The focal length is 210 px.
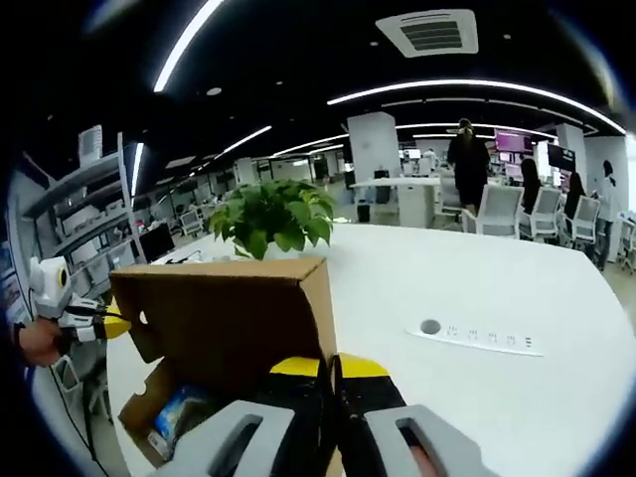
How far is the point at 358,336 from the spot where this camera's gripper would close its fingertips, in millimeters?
264

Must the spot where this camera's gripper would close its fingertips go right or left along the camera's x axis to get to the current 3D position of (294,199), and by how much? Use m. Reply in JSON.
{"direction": "left", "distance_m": 0.098}

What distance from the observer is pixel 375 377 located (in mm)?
80

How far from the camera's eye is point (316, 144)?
5122 mm

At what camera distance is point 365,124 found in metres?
4.667

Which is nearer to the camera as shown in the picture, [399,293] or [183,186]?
[399,293]

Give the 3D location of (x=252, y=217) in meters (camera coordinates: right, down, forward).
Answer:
(-0.182, -0.095, 0.486)

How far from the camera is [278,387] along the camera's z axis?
7.0 cm

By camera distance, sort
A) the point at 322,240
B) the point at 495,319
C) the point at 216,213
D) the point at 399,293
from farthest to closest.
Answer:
the point at 322,240
the point at 216,213
the point at 399,293
the point at 495,319

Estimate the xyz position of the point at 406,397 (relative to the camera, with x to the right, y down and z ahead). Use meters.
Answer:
(0.112, 0.200, 0.232)

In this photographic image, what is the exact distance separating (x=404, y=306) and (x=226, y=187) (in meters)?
6.218

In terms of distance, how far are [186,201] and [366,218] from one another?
489.3 cm

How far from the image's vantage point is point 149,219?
4174 mm

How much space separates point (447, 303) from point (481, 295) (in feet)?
0.320

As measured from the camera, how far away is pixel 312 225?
54.3cm

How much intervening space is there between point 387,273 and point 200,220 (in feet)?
16.007

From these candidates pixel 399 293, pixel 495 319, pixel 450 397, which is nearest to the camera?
pixel 450 397

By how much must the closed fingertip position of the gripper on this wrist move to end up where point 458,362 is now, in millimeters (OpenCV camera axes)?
(200, 116, 132)

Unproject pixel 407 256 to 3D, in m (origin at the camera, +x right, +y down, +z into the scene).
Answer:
(0.255, 0.003, 0.635)

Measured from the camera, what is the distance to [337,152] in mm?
5247

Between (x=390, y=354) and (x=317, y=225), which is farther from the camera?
(x=317, y=225)

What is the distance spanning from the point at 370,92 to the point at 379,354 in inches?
167.09

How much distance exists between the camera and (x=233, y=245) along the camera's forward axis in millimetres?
1060

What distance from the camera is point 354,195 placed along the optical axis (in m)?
4.423

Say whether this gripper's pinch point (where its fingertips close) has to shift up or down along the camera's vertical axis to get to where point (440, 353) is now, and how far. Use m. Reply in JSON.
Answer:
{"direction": "down", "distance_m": 0.108}

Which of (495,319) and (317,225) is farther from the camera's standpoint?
(317,225)

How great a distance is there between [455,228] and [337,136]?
4065 millimetres
